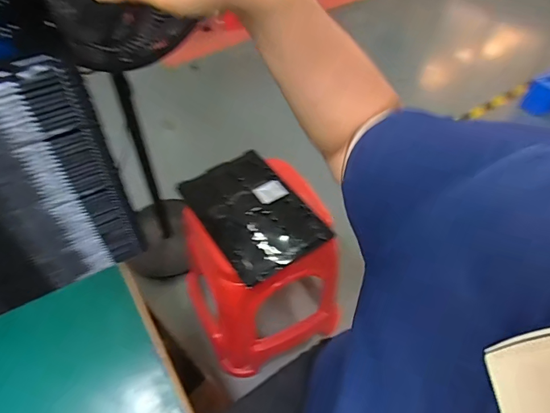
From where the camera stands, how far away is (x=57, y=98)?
0.339 m

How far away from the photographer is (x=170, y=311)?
1.235m

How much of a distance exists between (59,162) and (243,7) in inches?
9.68

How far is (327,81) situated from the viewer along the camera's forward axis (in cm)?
34.0

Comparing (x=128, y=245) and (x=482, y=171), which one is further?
(x=128, y=245)

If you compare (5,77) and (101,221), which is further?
(101,221)

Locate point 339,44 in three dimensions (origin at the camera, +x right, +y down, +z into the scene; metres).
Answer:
(0.052, -0.132, 0.328)

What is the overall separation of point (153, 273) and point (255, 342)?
0.461 meters

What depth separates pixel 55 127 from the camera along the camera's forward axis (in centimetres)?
35.6

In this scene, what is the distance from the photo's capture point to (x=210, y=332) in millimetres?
1082

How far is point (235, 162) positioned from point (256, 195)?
0.386 ft

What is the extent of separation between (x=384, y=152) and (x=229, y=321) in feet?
2.560

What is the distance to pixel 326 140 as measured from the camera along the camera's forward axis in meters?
0.392

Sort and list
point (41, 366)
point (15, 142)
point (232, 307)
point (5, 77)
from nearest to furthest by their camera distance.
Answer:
point (5, 77), point (15, 142), point (41, 366), point (232, 307)

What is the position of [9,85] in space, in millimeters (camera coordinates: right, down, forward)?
(-217, -99, 311)

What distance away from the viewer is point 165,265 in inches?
51.42

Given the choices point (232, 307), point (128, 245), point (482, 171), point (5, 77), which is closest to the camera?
point (482, 171)

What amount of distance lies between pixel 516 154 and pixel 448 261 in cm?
6.4

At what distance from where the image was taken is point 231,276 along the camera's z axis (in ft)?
2.683

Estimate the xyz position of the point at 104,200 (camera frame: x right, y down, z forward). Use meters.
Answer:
(-0.199, -0.007, 0.447)

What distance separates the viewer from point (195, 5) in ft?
0.861

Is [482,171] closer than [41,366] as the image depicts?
Yes

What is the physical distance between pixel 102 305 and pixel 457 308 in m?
0.435
